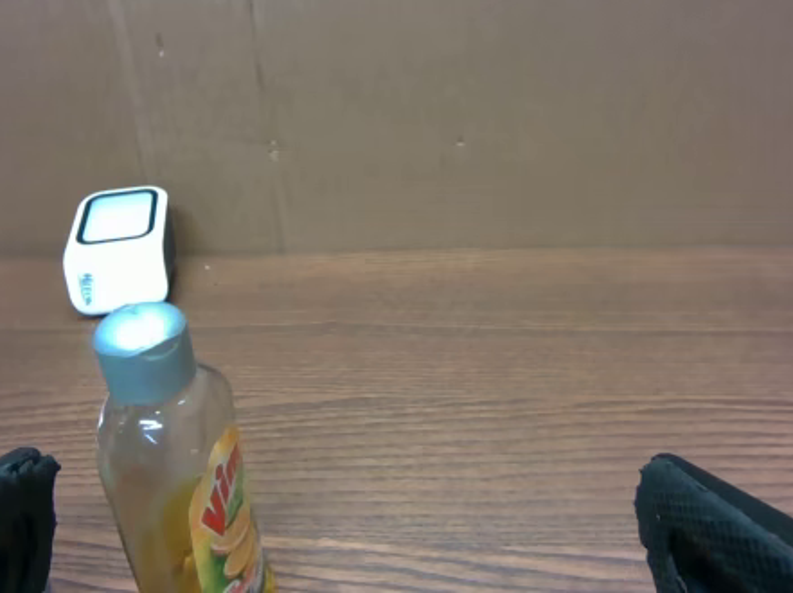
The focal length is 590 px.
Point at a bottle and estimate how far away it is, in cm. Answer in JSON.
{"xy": [171, 466], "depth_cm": 20.2}
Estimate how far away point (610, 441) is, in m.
0.36
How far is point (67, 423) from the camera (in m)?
0.41
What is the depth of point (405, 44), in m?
0.55
